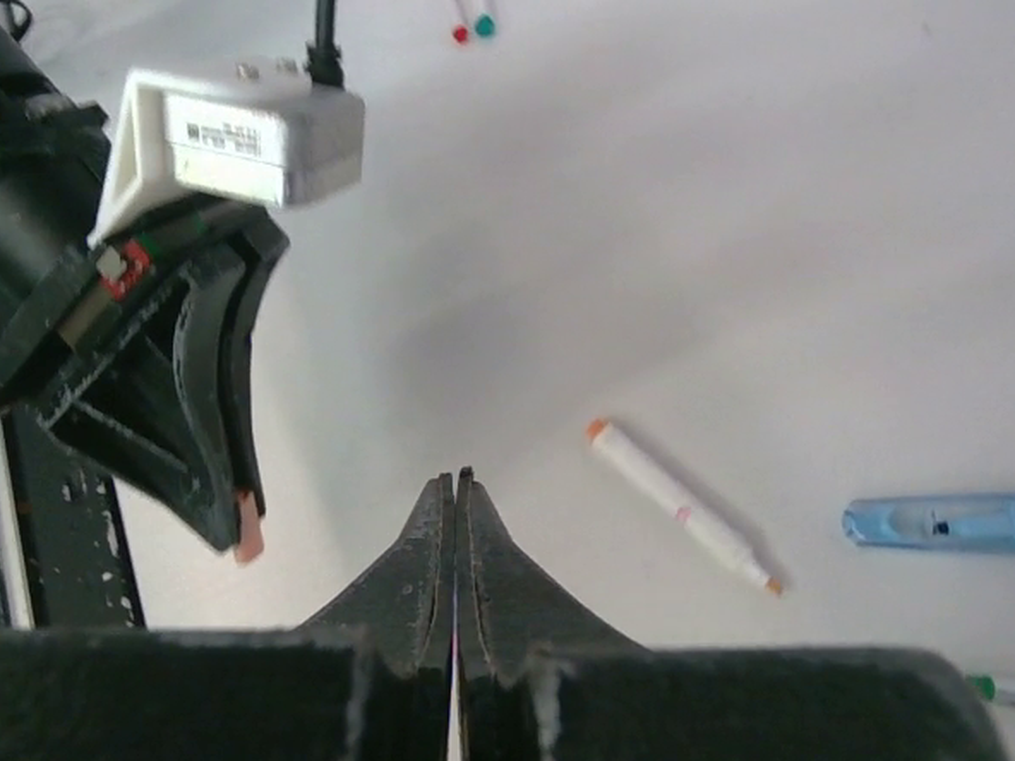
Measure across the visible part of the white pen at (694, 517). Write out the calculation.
Real size ≈ 11.5 cm
Edges: (590, 423), (780, 594)
Apparent size = √((780 − 590)² + (594 − 423)²) = 256 px
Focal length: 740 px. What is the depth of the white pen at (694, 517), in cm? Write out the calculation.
Depth = focal length × real size / apparent size = 740 × 11.5 / 256 = 33.2 cm
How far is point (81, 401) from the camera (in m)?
0.247
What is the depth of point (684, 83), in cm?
43.6
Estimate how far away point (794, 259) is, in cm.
38.6
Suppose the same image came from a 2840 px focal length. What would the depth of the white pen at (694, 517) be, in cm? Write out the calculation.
Depth = focal length × real size / apparent size = 2840 × 11.5 / 256 = 127.6 cm
